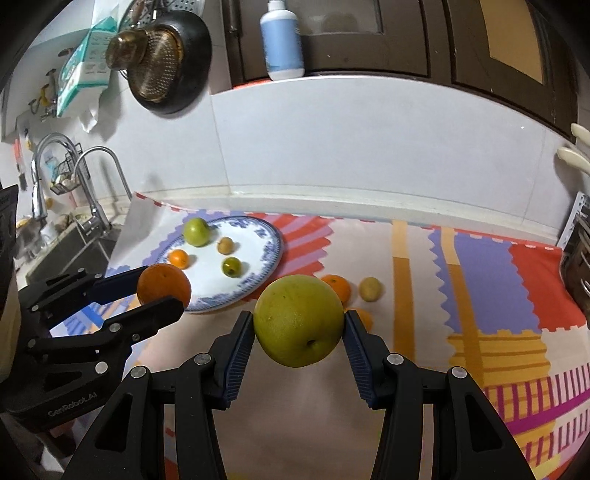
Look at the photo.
If you rotated this photo by 180 degrees, would the green apple be the lower of the two, compared with the big yellow-green fruit at x=299, y=325?
yes
If this photo were flipped vertically, which side would the green apple be on, left or right?
left
Would someone who claims the green apple lies right of the image centre be mistaken?
yes
